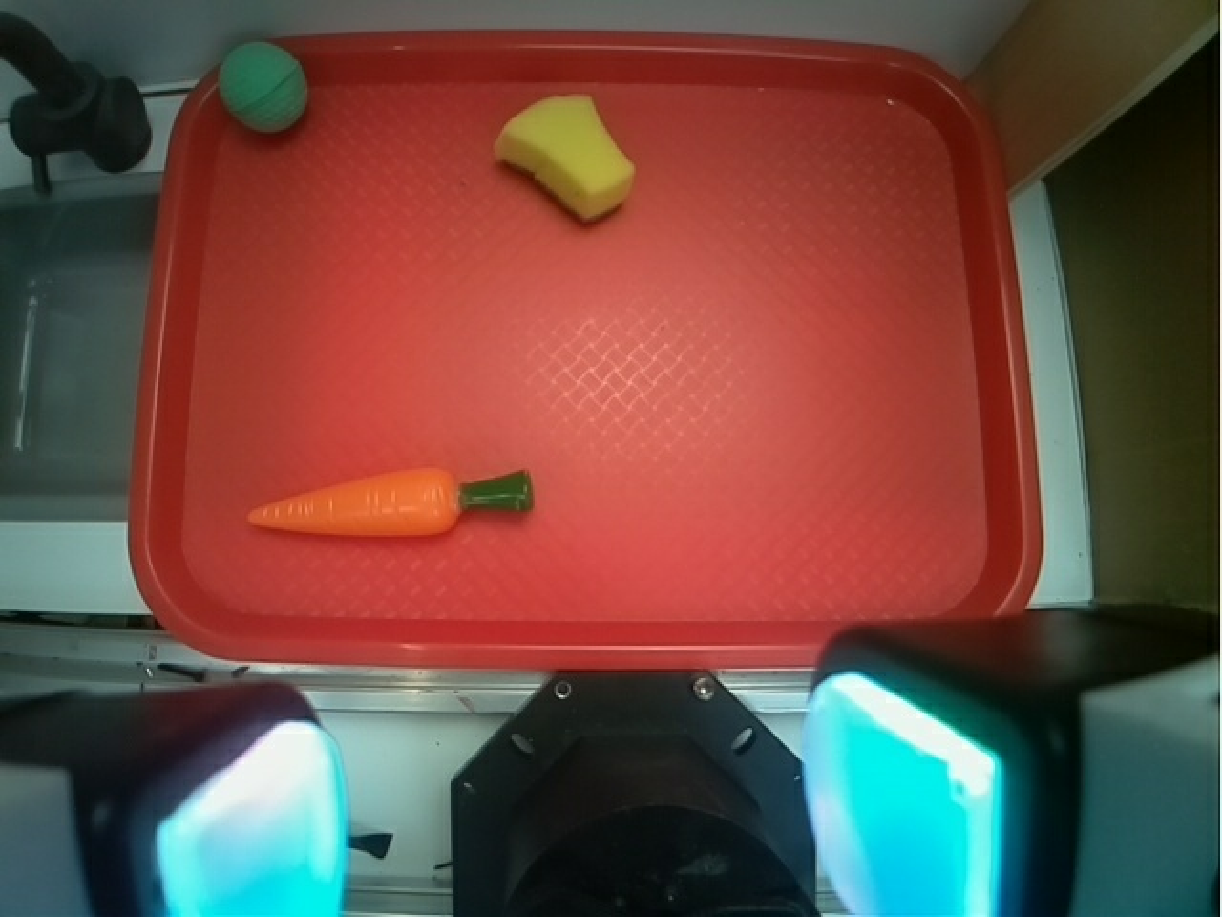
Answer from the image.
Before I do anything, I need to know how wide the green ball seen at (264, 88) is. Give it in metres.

about 0.043 metres

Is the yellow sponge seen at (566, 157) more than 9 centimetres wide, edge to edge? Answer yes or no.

no

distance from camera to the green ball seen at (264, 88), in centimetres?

about 27.2 centimetres

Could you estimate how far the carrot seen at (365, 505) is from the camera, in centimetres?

about 25.8 centimetres

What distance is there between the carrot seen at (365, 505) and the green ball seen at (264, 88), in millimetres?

about 196 millimetres

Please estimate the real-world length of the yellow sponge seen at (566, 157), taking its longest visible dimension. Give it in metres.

about 0.062 metres

